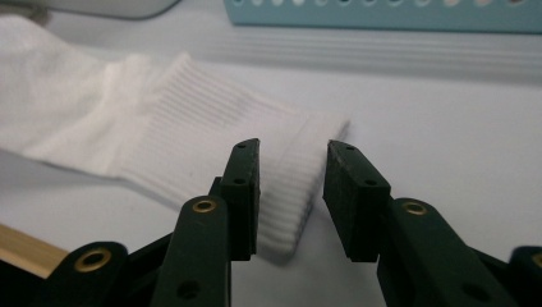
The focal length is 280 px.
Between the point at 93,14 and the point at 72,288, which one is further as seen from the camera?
the point at 93,14

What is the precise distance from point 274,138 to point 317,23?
113mm

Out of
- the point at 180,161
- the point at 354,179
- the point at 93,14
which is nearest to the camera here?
the point at 354,179

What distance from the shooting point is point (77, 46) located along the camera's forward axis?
0.235 metres

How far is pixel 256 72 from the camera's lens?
0.175 meters

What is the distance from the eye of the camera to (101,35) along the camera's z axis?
24.2 centimetres

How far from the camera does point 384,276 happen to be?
6.9 centimetres

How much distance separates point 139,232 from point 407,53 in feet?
0.566

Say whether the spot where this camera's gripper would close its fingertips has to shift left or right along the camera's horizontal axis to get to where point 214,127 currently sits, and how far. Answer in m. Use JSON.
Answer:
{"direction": "left", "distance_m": 0.038}

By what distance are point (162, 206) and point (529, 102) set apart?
0.176 m

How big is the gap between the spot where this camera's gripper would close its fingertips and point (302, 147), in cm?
1.0

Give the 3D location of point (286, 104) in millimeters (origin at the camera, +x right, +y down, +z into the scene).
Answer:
(9, -25, 144)

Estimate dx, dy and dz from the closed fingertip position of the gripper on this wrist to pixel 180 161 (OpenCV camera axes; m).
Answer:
(-0.050, -0.003, 0.015)

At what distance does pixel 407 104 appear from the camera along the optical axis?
140 mm

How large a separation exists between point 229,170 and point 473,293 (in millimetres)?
58

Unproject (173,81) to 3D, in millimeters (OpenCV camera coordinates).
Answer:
(-59, -43, 167)

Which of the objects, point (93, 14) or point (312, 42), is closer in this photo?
point (312, 42)

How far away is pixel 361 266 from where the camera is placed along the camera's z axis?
0.320ft

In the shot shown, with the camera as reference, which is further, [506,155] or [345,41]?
[345,41]

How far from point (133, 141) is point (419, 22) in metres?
0.183

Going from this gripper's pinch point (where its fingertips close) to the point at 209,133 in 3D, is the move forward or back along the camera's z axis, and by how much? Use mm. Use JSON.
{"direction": "forward", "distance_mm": 27}

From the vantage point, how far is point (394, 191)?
112mm

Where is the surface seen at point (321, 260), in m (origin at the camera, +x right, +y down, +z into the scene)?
(0.019, 0.039, 0.101)

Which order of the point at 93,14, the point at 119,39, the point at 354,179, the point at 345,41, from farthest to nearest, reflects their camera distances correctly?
the point at 93,14
the point at 119,39
the point at 345,41
the point at 354,179

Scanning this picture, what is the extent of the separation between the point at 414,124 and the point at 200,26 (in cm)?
18.0

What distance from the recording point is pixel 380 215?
0.230 feet

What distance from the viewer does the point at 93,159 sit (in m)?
0.147
